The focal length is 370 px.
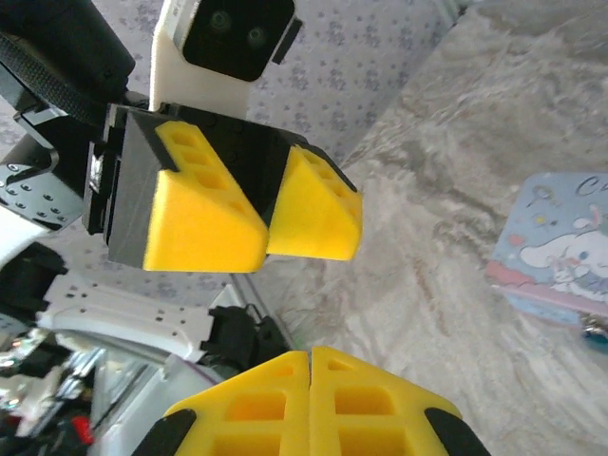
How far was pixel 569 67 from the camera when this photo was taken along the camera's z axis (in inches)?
19.87

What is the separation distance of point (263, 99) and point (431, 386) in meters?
0.584

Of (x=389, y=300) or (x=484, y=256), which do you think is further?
(x=389, y=300)

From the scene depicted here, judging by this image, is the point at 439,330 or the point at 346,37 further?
the point at 346,37

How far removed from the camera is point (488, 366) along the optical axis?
1.244 ft

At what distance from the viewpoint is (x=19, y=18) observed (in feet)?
0.553

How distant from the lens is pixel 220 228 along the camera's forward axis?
4.51 inches

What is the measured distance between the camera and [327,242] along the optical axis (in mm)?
163

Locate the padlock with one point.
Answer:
[597,329]

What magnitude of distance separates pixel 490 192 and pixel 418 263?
13.3 cm

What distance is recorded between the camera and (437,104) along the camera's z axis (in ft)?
2.162

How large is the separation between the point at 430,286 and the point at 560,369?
16.7 cm

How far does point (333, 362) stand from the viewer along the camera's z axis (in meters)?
0.083

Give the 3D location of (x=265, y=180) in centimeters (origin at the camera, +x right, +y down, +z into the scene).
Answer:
(-2.1, -2.5, 19.6)

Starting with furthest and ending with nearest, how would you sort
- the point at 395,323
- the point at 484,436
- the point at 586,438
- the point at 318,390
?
1. the point at 395,323
2. the point at 484,436
3. the point at 586,438
4. the point at 318,390

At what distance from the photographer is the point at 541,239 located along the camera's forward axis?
33.4cm

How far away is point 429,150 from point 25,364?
4.512ft

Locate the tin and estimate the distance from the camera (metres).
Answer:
[560, 249], 0.319 metres

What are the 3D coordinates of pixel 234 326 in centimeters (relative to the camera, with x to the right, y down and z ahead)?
(-9.7, 13.4, 50.8)
